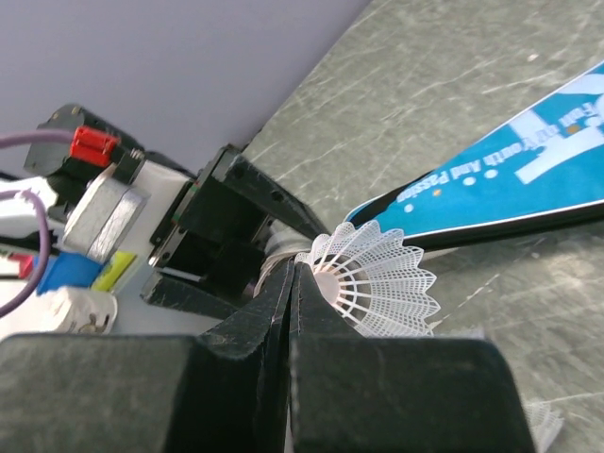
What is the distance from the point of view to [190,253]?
269 millimetres

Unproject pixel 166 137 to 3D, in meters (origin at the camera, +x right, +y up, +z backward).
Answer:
(-0.274, 0.168, -0.711)

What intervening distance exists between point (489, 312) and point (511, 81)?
0.972ft

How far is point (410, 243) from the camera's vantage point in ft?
1.368

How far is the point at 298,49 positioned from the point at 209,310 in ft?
1.982

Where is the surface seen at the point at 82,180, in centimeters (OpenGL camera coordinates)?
(-15.6, 3.0, -25.3)

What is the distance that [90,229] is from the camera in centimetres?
18.6

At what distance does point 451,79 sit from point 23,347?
0.587 metres

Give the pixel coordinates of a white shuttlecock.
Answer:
(377, 283)

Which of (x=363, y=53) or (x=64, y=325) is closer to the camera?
(x=363, y=53)

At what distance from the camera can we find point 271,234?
308 mm

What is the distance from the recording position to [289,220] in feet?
0.847

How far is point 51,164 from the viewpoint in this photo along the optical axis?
0.241 metres

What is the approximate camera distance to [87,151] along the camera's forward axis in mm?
191

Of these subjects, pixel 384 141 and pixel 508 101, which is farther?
pixel 384 141

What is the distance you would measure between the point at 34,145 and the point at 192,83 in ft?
1.490

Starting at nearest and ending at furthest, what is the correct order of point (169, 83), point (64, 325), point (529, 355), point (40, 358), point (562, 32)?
point (40, 358) → point (529, 355) → point (562, 32) → point (169, 83) → point (64, 325)

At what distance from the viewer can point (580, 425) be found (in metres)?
0.341
